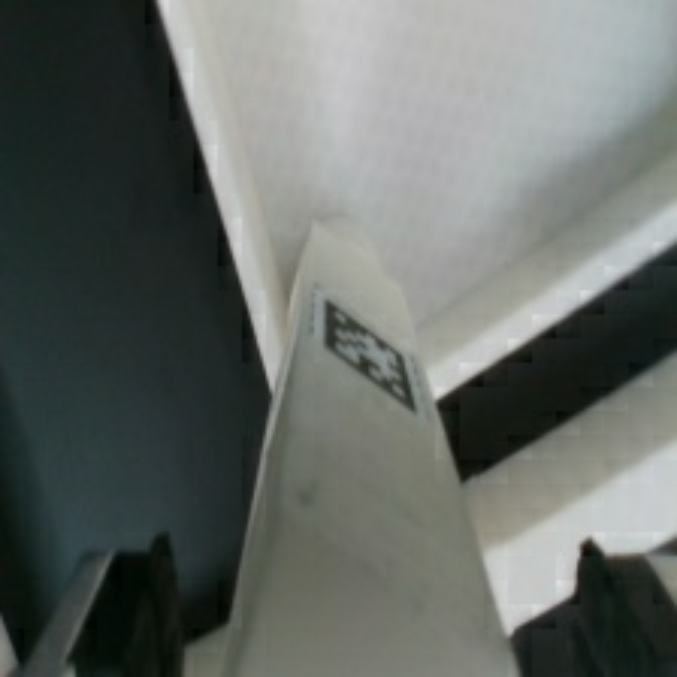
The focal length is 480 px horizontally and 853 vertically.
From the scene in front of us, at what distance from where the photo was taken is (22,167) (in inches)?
6.92

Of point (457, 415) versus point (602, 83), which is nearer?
point (602, 83)

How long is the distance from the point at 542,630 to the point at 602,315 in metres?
0.082

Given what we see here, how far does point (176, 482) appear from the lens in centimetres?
19.9

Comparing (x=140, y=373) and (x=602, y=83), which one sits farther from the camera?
(x=140, y=373)

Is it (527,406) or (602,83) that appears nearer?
(602,83)

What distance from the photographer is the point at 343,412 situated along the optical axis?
0.266 feet

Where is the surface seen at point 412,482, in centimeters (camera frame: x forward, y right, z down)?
(7.9, 1.1, 1.4)

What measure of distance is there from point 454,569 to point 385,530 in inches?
0.45

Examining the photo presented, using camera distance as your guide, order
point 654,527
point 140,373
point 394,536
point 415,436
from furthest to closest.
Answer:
point 140,373
point 654,527
point 415,436
point 394,536

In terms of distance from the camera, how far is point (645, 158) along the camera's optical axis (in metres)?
0.173

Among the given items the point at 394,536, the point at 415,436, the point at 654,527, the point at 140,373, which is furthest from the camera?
the point at 140,373

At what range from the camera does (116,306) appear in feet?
0.608

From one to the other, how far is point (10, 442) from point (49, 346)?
1.24 inches

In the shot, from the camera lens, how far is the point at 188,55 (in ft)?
0.462

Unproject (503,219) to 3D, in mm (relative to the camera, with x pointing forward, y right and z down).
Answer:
(177, 59, -24)

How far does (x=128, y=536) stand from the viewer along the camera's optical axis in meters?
0.203

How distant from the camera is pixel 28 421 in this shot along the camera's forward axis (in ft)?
0.636

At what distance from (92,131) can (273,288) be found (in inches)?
2.93

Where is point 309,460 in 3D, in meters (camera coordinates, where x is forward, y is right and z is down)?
(0.065, -0.005, 0.010)

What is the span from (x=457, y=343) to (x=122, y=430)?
5.35 inches

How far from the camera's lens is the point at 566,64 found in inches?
6.62

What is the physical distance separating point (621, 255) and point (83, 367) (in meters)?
0.208
